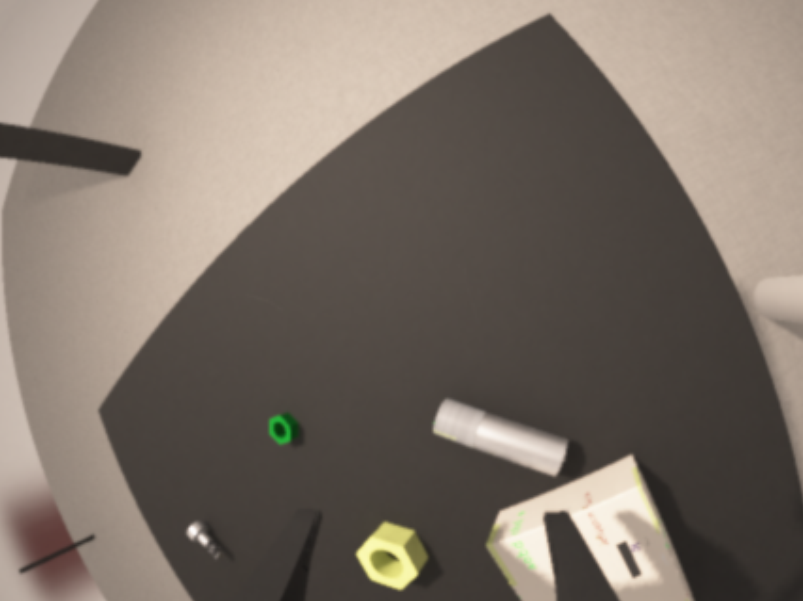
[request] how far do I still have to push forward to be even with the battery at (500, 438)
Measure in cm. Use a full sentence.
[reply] The along-axis distance from the fingertips to the battery at (500, 438) works out to 6.8 centimeters.
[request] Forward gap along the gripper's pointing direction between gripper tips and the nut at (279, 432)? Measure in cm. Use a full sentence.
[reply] The gripper's remaining advance to be level with the nut at (279, 432) is 11.6 centimeters.
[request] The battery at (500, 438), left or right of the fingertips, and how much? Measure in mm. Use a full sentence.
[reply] The off-center distance of the battery at (500, 438) from the gripper centerline is 31 millimeters to the right.
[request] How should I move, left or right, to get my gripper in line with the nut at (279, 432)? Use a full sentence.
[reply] For alignment with the nut at (279, 432), the direction of travel is left.
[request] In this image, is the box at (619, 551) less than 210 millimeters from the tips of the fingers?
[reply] yep
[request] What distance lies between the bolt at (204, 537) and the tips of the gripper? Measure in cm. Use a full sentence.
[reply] The distance from the fingertips to the bolt at (204, 537) is 32.2 centimeters.
